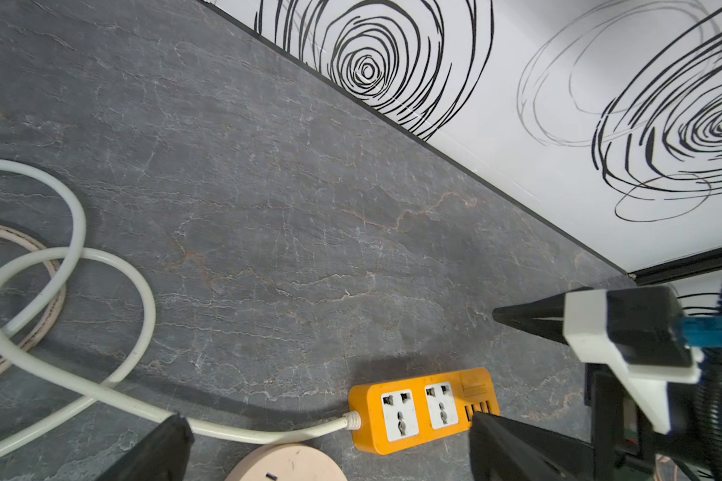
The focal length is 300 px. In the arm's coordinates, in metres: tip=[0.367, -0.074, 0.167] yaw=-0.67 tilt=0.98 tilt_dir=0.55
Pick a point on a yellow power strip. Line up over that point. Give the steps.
Yellow power strip: at (412, 411)
Spot straight below the gripper: (226, 415)
Error right in the image ~ 0.151 m
Error up in the image ~ 0.001 m
Image right, in the arm's axes = (cos(yaw), sin(yaw)) = (cos(-0.67), sin(-0.67)) = (0.784, -0.621)
Image up, in the arm's axes = (-sin(yaw), cos(yaw)) = (0.621, 0.784)
Move = error right * image right + error up * image up = 0.151 * (0.784, -0.621) + 0.001 * (0.621, 0.784) = (0.119, -0.093) m
Goal = tip + move = (0.367, -0.074) + (0.119, -0.093) = (0.486, -0.167) m
Length of the move = sqrt(0.119**2 + (-0.093)**2) = 0.151 m
Lined up already (within 0.02 m)? 0.151 >= 0.02, so no
